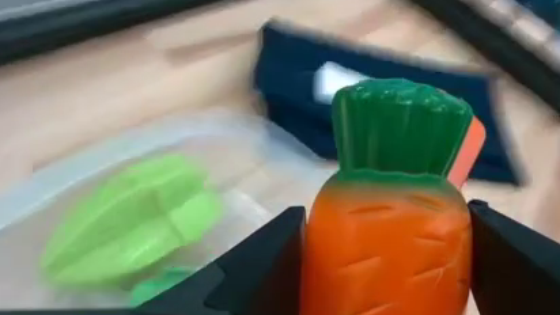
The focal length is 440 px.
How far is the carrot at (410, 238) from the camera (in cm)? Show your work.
Real size ~ 3.4 cm
Edges: (306, 228), (469, 244)
Size in the image = sqrt((469 - 306)**2 + (244 - 228)**2) = 164 px
Distance = focal length * real size / size in the image = 440 * 3.4 / 164 = 9.1 cm
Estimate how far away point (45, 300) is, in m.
0.196
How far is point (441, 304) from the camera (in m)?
0.086
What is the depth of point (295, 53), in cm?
35.2
